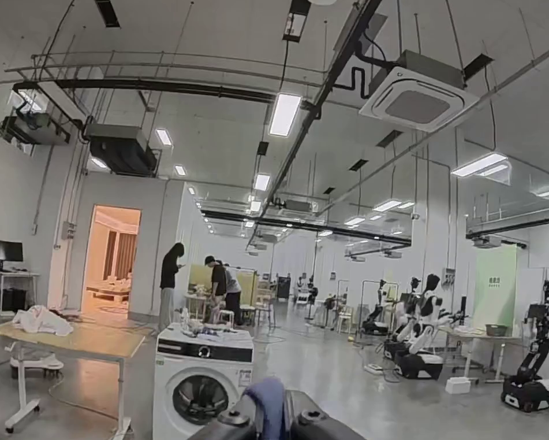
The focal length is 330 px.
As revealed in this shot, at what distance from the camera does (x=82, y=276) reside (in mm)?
6290

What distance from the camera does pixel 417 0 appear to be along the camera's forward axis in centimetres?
378.7

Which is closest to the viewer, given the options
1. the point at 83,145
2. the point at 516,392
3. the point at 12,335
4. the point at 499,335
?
the point at 12,335

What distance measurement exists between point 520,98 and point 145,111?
346.53 inches

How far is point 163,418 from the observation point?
1.70 meters

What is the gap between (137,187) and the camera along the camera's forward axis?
267.48 inches

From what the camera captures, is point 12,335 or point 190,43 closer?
point 12,335

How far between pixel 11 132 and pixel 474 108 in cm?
825.4

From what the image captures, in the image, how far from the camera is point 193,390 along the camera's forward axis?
1.84 meters

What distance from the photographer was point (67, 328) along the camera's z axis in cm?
183.5

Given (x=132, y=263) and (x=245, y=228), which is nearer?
(x=132, y=263)

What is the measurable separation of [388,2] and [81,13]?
200.93 inches

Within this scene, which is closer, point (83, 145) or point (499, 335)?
point (499, 335)

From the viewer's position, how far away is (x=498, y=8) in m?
3.40

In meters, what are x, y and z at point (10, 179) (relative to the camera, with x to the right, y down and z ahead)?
(-5.058, -0.910, 4.973)

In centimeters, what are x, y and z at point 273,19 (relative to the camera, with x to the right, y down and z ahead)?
(-3.5, -331.5, 483.4)

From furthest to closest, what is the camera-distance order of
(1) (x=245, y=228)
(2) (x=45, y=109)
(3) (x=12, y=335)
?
1. (1) (x=245, y=228)
2. (2) (x=45, y=109)
3. (3) (x=12, y=335)

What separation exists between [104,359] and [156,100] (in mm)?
7328

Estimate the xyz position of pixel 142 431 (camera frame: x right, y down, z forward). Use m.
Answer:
(-1.009, 1.551, 1.979)

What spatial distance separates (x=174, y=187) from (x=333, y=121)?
4091mm

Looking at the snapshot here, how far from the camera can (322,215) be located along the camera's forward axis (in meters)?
9.24

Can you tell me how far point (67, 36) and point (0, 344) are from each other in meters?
5.60

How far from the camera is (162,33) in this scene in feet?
17.11
